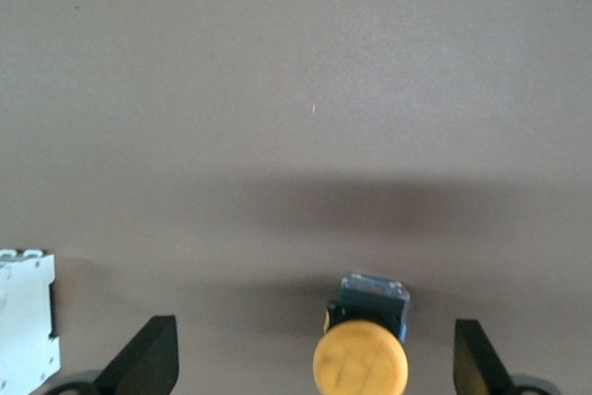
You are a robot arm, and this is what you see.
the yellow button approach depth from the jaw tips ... 2.6 cm.
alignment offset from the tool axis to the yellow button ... Right: 1.5 cm, down: 2.7 cm.
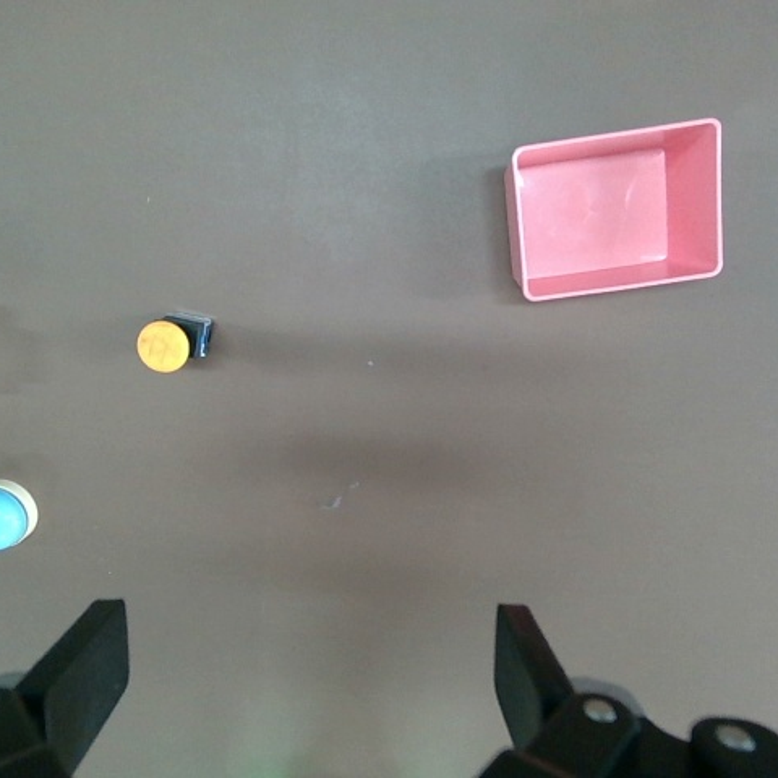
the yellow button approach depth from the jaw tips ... 31.8 cm.
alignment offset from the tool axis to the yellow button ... Left: 13.4 cm, up: 5.9 cm.
